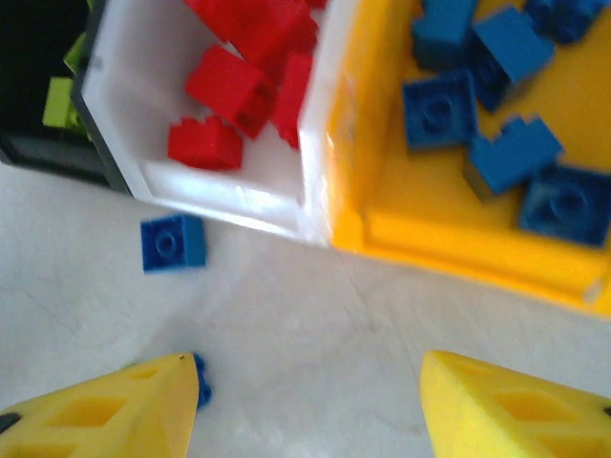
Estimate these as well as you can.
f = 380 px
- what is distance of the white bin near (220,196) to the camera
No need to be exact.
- approx. 7 inches
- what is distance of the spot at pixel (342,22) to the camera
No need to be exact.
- approx. 5 inches
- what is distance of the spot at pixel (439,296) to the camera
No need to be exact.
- approx. 7 inches
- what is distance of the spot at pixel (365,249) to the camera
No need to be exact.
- approx. 7 inches
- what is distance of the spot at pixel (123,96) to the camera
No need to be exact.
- approx. 7 inches
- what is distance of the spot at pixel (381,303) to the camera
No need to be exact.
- approx. 8 inches
